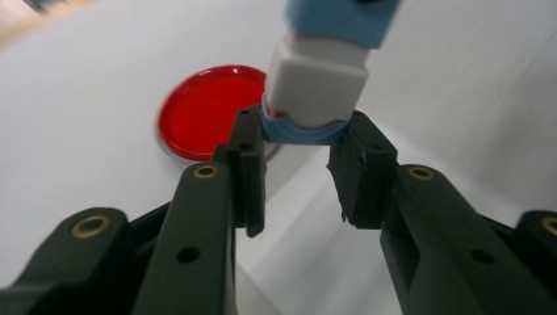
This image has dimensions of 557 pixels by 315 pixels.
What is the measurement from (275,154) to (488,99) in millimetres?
129

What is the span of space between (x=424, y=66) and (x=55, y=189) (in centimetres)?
24.7

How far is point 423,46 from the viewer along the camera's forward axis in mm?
201

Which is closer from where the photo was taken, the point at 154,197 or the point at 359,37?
the point at 359,37

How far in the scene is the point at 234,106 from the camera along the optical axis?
17.3 cm

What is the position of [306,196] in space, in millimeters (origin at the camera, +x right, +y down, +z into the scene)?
(14, 20, 146)

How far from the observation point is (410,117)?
167 mm

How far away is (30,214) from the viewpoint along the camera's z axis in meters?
0.163

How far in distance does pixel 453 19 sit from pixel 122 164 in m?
0.257

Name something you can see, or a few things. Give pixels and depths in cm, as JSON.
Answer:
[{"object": "red disc", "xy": [206, 112], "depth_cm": 17.3}]

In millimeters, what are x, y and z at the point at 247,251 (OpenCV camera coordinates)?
(-15, 44, 134)

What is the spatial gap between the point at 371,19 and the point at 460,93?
139 millimetres

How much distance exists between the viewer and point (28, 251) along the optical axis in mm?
149

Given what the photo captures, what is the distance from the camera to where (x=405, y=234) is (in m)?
0.073

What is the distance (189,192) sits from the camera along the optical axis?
0.216ft

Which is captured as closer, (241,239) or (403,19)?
(241,239)

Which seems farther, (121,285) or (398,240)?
(398,240)

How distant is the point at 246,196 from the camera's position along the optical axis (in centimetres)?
8.0
